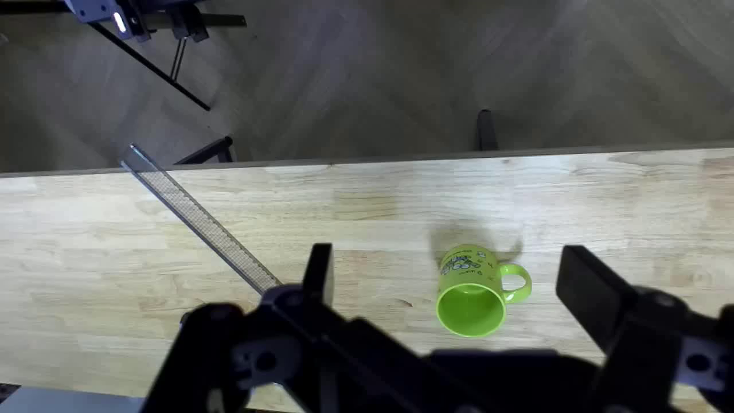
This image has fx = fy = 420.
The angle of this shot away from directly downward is 28°.
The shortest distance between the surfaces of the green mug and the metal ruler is 269 millimeters.
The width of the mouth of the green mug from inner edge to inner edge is 81 millimeters.
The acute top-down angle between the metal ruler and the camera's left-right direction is 45°.
